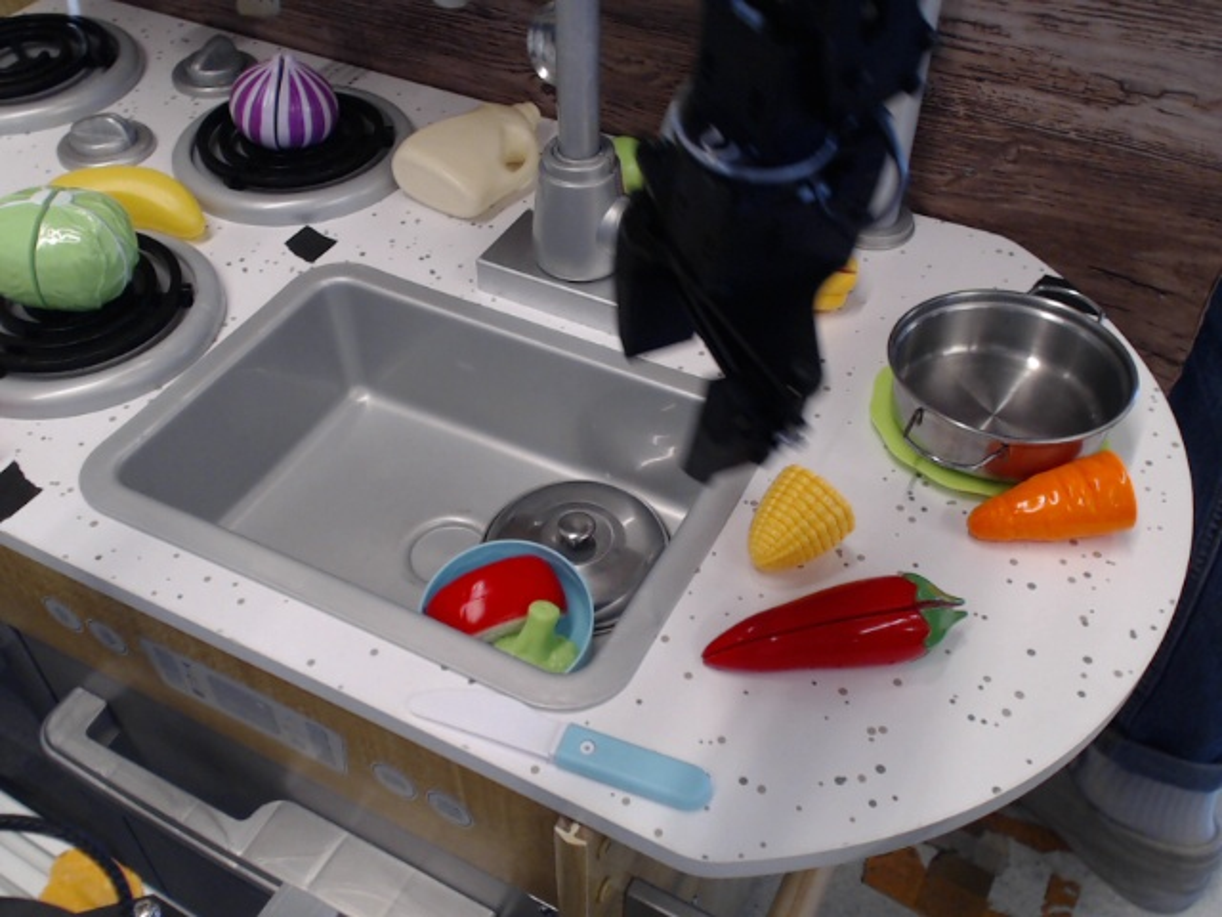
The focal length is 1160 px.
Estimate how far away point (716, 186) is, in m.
0.293
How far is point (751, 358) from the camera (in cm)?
31.7
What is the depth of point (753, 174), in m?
0.277
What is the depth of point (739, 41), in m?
0.263
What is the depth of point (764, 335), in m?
0.308
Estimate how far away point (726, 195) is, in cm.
28.9
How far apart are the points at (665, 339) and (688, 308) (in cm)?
4.4
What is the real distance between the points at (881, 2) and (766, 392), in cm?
10.5
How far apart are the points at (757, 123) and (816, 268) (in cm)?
6.1
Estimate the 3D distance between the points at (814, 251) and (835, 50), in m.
0.076
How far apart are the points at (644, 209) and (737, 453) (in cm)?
8.0
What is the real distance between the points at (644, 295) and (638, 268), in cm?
1.3
